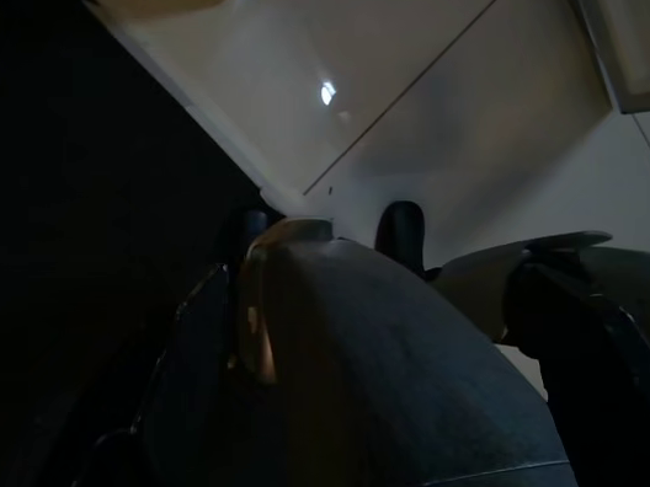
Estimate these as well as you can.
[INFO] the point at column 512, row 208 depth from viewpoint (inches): 29.4
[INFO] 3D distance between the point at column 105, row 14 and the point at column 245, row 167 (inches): 9.0
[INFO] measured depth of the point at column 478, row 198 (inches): 28.7
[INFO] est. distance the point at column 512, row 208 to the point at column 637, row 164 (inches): 10.3
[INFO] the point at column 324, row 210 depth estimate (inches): 26.1
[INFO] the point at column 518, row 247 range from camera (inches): 17.6
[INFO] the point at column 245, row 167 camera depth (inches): 24.7
